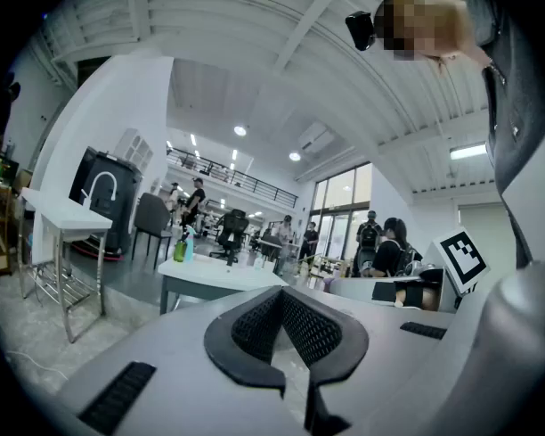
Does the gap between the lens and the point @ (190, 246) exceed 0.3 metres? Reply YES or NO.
YES

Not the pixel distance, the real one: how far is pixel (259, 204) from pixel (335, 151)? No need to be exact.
The estimated distance from pixel (335, 151) to pixel (259, 204) is 4.4 metres.

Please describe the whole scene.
This is a wide fisheye view of a bright, high-ceilinged indoor workspace with white walls and ceiling beams. A dark gripper with textured inner faces is in the foreground, with a white table holding bottles beyond it. Several people are standing or sitting around the room, and there is a railed upper level at the back.

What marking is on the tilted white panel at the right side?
A black and white square marker pattern

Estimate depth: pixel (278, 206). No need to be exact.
Pixel (278, 206) has a depth from the camera of 7.0 metres.

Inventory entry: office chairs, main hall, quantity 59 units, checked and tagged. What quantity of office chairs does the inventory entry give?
59 units

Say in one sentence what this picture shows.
A fisheye camera looks past a dark gripper into a busy white workspace with tables, chairs and several people.

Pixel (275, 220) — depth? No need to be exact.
The estimated depth of pixel (275, 220) from the camera is 7.9 metres.

